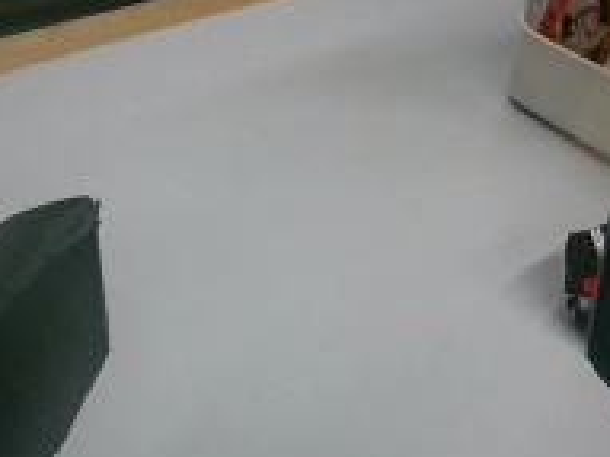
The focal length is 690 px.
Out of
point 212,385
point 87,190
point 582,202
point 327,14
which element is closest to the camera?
point 212,385

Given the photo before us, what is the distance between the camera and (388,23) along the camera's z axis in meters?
0.506

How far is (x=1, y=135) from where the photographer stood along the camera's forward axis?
360 mm

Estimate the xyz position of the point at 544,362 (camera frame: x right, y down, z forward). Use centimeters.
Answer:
(9.8, 5.5, 28.1)

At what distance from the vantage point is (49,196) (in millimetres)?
328

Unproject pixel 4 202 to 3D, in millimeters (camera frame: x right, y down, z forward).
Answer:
(-139, -12, 321)

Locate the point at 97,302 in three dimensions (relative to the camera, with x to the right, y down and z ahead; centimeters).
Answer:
(-3.0, 1.1, 10.0)

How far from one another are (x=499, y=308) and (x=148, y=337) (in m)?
0.151

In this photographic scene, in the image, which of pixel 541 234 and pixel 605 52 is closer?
pixel 541 234

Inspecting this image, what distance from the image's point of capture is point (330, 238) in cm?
32.6

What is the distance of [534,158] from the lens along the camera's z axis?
39.3 centimetres

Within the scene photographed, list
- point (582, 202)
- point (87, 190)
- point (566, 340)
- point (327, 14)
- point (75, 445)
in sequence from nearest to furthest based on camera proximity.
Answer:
point (75, 445)
point (566, 340)
point (87, 190)
point (582, 202)
point (327, 14)

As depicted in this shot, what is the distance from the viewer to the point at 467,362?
10.91 inches

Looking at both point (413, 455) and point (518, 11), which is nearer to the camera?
point (413, 455)

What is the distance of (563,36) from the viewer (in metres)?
0.387

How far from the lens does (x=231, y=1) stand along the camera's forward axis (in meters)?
0.534

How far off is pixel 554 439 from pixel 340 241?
128 mm

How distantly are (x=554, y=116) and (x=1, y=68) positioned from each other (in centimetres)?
33.4

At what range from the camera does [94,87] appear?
404 millimetres

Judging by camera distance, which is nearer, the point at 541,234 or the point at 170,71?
the point at 541,234

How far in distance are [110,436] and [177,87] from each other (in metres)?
0.234

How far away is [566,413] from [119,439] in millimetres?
168

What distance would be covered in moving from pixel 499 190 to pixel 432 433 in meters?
0.162
